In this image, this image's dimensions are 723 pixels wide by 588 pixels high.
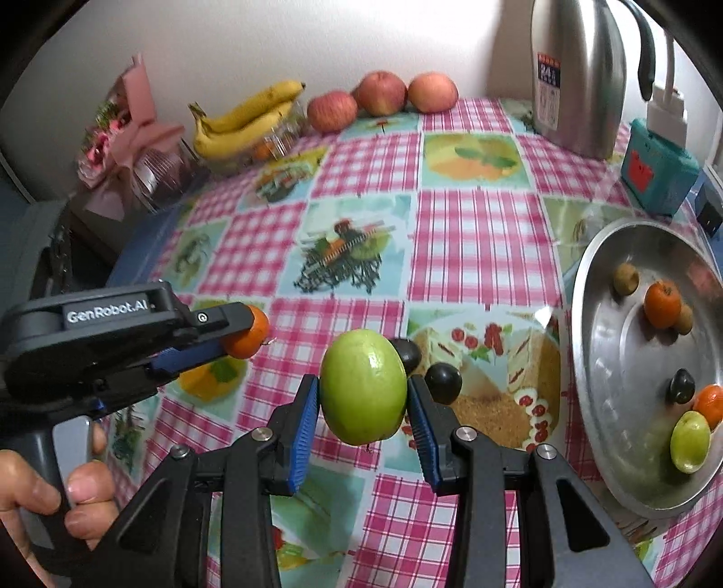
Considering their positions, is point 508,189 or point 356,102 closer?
point 508,189

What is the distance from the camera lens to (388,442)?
16.2 centimetres

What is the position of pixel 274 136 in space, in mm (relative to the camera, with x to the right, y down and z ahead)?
(-125, -255, 334)

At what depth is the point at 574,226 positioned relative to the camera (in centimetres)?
18.1

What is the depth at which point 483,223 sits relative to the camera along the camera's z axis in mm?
210

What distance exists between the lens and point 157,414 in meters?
0.229

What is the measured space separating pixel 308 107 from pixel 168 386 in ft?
1.359

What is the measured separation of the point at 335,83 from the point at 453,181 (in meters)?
0.299

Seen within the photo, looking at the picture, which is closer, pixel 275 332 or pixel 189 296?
pixel 275 332

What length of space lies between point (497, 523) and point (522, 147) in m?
0.340

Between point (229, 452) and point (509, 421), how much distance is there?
15.4 cm

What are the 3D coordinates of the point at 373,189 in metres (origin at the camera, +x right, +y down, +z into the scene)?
(0.013, -0.125, 0.265)

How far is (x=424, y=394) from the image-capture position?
0.337 feet

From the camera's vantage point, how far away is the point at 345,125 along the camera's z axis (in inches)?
13.53

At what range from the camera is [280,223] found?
0.288 meters

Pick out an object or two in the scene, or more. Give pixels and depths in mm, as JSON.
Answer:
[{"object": "green fruit", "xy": [364, 387], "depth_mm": 102}, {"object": "checked desk", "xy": [479, 235], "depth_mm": 206}]

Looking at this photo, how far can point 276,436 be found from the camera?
76 mm

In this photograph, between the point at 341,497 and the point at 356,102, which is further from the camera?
the point at 356,102
